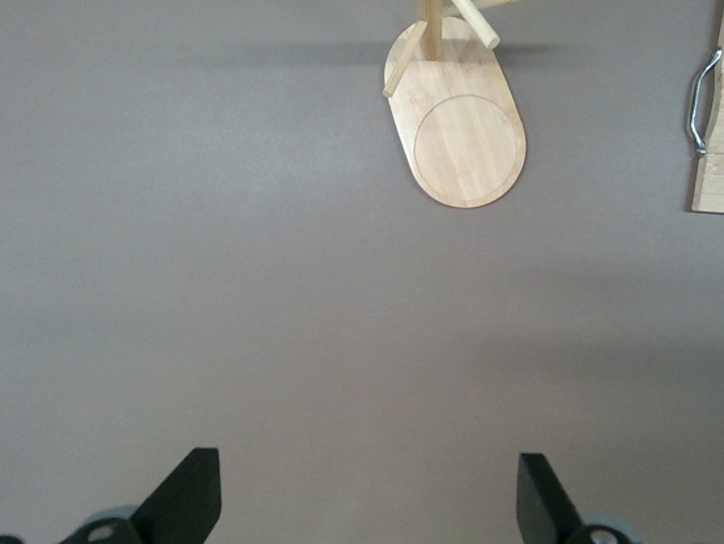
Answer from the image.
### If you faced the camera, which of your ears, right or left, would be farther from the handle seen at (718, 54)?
right

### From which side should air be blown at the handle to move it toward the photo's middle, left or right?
right

